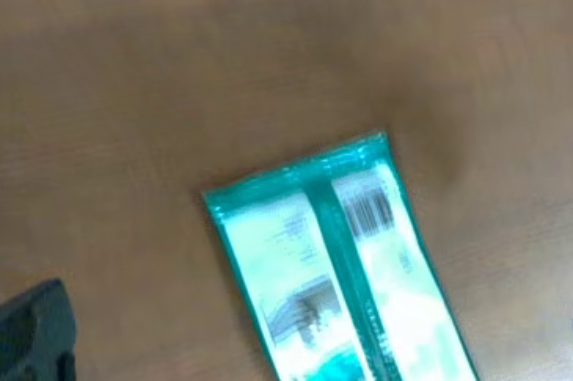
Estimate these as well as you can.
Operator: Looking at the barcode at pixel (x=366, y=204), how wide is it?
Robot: I'd say 1.3 in.
